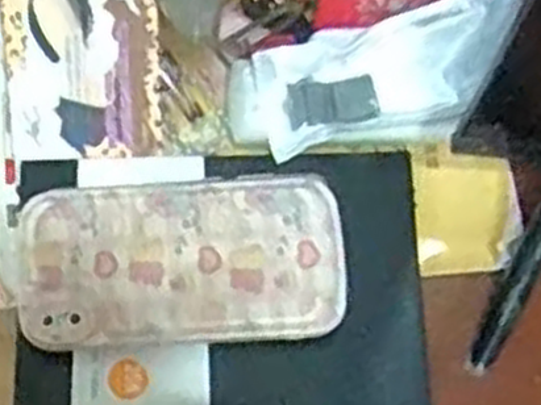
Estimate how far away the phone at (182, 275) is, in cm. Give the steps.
Edges: (16, 271), (346, 254)
Actual size across the view ≈ 16.5 cm
Apparent size = sqrt((346 - 16)^2 + (271 - 254)^2) = 330 px
Focal length ≈ 1050 px
Depth = focal length * actual size / apparent size = 1050 * 16.5 / 330 = 52.5 cm
